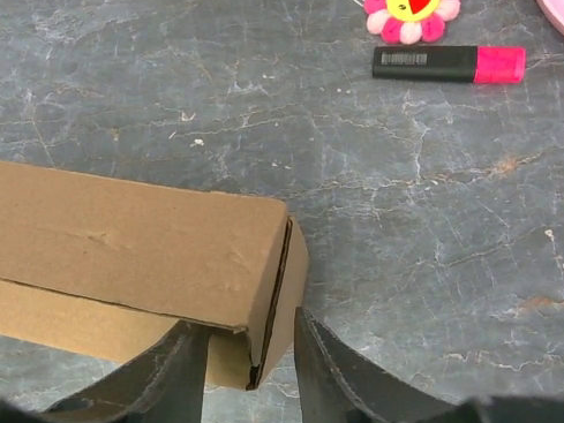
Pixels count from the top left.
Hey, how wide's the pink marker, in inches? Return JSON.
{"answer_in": 1.0}
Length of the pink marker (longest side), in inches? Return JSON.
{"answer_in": 4.1}
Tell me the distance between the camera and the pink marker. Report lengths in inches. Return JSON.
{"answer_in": 12.8}
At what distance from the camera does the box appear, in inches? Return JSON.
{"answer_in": 6.2}
